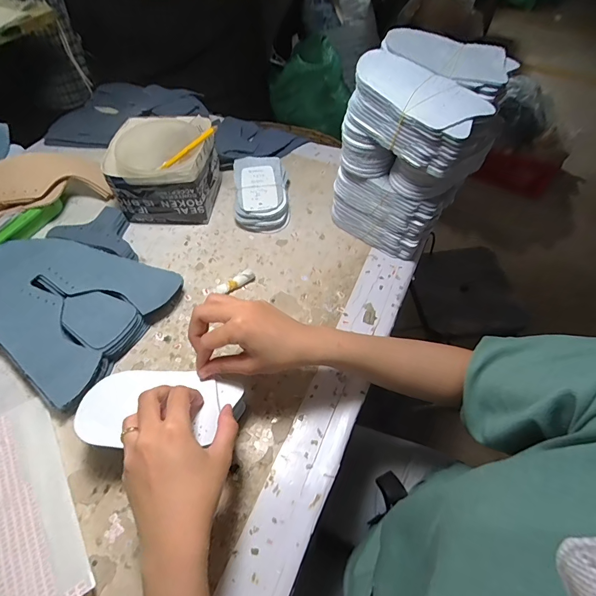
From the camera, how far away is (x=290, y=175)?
2.075ft

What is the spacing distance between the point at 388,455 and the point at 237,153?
1.873 ft

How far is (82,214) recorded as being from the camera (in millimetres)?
589

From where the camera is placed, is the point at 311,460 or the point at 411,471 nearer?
the point at 311,460

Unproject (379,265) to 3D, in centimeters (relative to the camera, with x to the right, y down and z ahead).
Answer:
(11.6, -4.7, 52.5)

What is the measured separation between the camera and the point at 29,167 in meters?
0.548

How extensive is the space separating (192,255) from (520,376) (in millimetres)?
435

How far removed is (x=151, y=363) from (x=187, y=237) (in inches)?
8.14

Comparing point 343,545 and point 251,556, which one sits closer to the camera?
point 251,556

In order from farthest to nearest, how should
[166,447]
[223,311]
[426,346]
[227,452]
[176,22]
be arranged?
[176,22] > [426,346] > [223,311] > [227,452] > [166,447]

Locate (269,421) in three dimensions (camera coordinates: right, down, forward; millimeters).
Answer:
(-32, 136, 404)

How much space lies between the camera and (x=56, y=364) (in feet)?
1.337

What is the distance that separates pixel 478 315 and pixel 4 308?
88.3 cm

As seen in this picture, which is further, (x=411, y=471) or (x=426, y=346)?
(x=411, y=471)

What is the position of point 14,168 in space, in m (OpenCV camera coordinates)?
(-0.421, -0.192, 0.546)

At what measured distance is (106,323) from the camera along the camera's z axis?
0.439 m

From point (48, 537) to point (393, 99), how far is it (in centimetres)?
52.3

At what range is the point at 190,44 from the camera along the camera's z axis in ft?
5.332

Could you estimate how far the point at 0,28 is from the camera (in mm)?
683

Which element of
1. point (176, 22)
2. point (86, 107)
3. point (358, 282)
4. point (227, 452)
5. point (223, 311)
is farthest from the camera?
point (176, 22)

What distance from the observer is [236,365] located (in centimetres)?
35.3

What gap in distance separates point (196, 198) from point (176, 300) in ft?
0.495

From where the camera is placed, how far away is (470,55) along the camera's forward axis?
0.410 m
